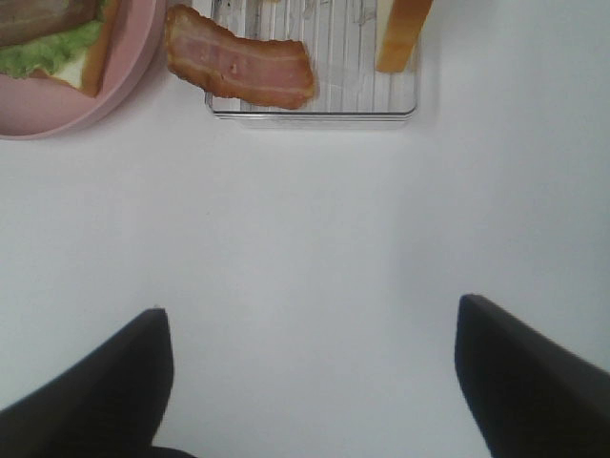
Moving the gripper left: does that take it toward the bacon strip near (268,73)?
Yes
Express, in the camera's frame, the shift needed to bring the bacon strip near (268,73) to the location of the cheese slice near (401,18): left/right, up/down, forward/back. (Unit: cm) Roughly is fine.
Right 8 centimetres / up 1 centimetre / back 6 centimetres
